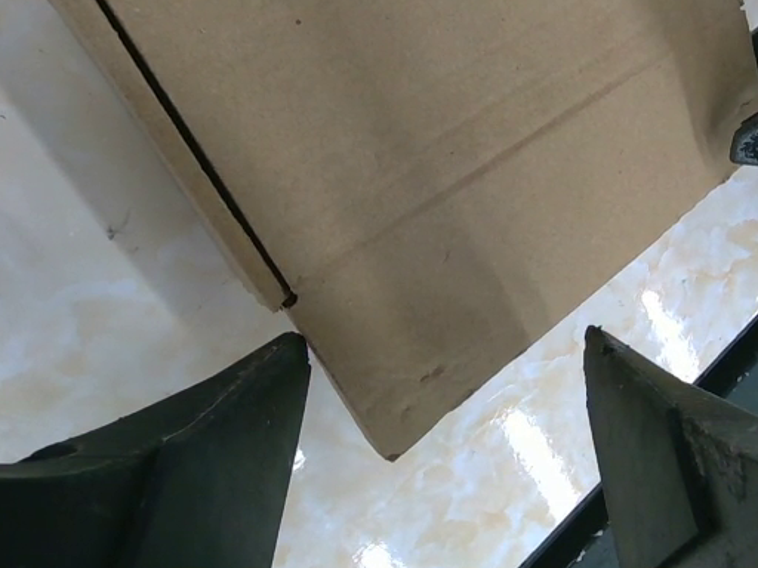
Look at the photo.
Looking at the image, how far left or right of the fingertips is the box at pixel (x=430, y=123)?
left 4 millimeters
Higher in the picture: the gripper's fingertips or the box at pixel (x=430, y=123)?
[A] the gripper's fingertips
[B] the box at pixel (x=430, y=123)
B
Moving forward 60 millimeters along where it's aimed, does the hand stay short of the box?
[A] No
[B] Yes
A
